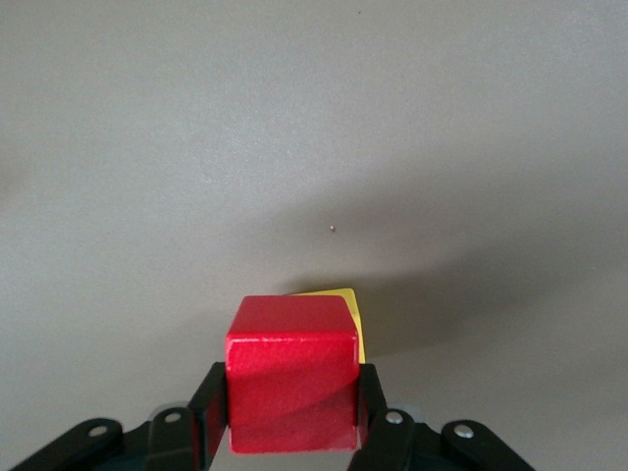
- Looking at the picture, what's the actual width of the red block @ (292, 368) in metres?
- 0.050 m
